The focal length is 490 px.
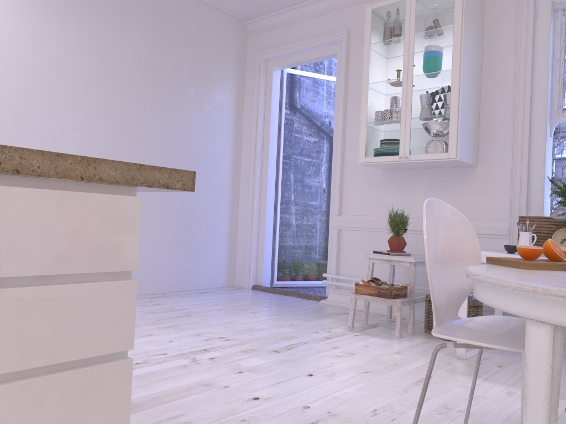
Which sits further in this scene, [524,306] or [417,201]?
[417,201]

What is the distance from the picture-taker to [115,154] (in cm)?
430

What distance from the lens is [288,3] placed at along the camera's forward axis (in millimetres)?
4907

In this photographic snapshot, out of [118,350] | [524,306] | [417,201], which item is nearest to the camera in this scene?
[118,350]

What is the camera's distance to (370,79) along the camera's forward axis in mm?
3942

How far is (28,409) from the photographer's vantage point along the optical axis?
0.82m

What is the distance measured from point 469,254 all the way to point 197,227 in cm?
363

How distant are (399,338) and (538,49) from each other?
7.53 feet

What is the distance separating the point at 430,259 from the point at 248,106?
415cm

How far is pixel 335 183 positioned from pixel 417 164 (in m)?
0.94

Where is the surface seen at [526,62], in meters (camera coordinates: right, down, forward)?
(1.76, -1.09, 3.55)

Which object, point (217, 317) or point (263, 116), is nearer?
point (217, 317)

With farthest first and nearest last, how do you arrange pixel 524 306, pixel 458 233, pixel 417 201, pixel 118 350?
pixel 417 201
pixel 458 233
pixel 524 306
pixel 118 350

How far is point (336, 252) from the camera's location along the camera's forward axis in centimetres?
450

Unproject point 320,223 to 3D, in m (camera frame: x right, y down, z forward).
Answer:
(0.43, 0.14, 5.61)

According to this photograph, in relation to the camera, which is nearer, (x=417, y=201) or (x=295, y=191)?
(x=417, y=201)

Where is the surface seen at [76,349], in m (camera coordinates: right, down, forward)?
(-0.37, 0.25, 0.88)

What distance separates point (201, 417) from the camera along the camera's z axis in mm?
1817

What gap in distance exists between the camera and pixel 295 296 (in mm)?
4822

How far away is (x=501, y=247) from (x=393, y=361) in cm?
145

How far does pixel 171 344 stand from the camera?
283cm

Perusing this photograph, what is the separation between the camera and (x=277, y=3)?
16.1 feet

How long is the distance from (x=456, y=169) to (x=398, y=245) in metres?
0.82
